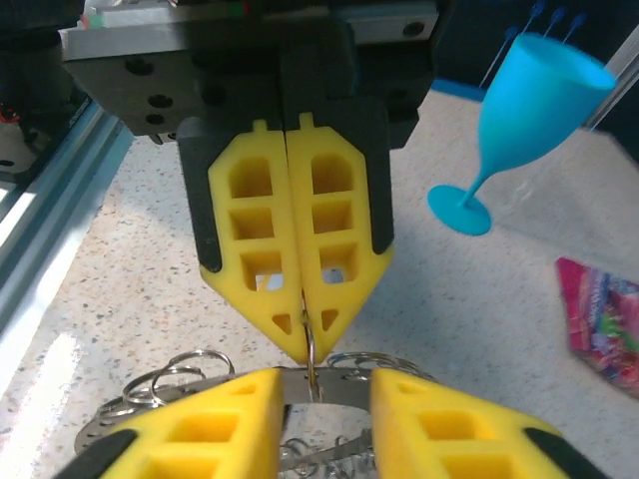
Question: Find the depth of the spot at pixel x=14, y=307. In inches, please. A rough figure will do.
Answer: Roughly 9in.

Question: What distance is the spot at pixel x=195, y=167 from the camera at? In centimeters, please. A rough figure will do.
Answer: The depth is 10cm.

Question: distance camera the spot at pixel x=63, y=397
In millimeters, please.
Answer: It's about 214mm away.

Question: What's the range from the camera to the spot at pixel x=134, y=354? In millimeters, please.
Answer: Roughly 239mm.

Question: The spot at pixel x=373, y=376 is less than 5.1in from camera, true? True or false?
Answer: true

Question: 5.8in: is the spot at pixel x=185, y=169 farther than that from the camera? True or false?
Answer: false

